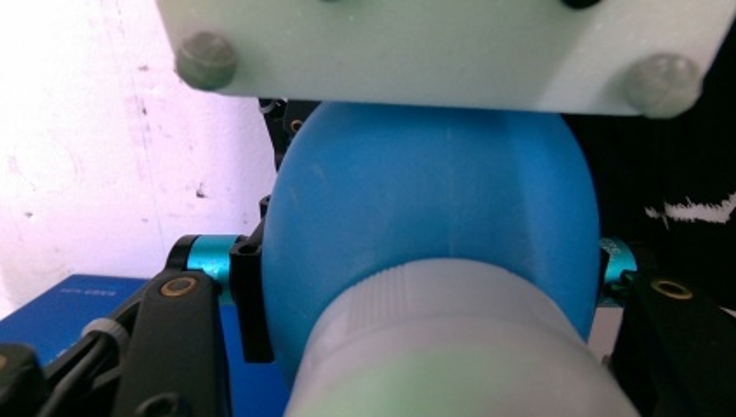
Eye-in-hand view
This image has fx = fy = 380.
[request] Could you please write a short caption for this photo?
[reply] A close-up wrist-camera view of a rounded blue object and a pale, translucent cylindrical object between black gripper parts.
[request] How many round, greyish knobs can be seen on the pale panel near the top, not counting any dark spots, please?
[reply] Two knobs.
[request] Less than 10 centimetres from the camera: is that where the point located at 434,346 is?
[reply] Yes
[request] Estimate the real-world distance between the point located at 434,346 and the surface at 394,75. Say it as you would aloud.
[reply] Four centimetres
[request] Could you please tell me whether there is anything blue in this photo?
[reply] Yes, there is something blue in the photo.
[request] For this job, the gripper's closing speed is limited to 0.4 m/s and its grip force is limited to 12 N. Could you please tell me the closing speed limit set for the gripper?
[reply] The gripper's closing speed limit is 0.4 m/s.
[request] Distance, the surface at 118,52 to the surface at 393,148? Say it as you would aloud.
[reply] Twenty-nine centimetres
